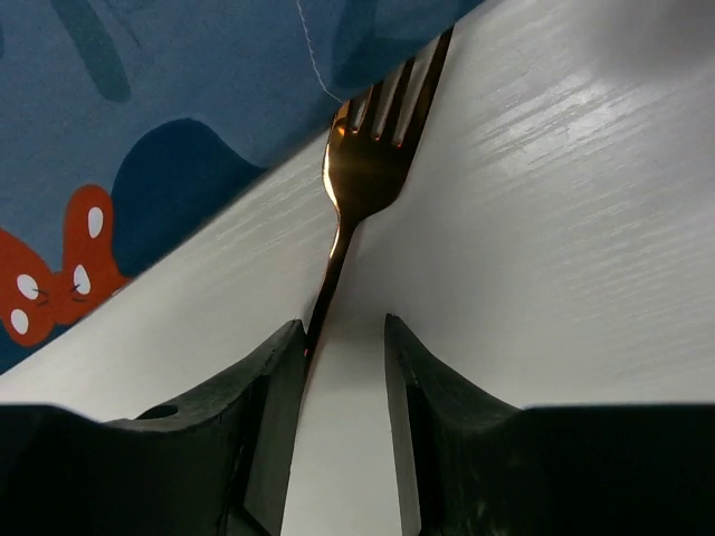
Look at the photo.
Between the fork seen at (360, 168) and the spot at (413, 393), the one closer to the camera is the spot at (413, 393).
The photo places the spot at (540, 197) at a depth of 12.1 centimetres.
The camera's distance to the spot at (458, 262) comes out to 13.4 centimetres.
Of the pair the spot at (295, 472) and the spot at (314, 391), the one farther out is the spot at (295, 472).
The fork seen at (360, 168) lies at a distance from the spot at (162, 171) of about 5.8 centimetres.
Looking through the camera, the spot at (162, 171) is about 12.8 centimetres away.
